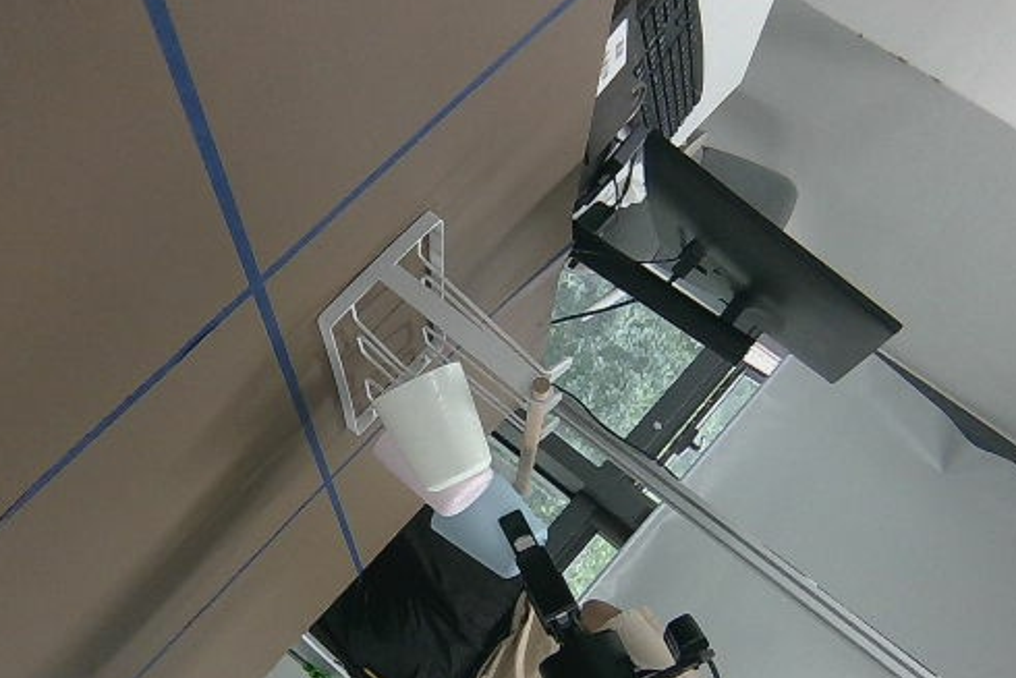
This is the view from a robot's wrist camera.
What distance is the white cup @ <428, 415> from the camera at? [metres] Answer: 0.713 metres
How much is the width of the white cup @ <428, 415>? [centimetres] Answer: 6.2 centimetres
